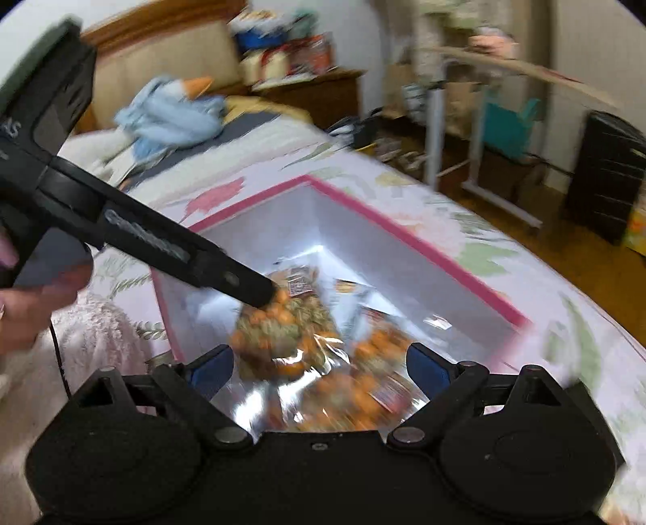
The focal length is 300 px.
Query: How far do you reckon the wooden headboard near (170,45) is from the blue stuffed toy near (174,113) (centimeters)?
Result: 45.4
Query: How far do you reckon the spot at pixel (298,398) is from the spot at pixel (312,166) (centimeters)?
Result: 49.1
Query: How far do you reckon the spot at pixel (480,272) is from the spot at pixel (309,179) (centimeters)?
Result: 23.8
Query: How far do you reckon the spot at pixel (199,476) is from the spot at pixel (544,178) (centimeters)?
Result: 175.2
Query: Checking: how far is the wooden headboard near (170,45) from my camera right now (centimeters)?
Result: 80.1
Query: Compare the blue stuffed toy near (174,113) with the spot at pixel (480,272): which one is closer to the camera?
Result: spot at pixel (480,272)
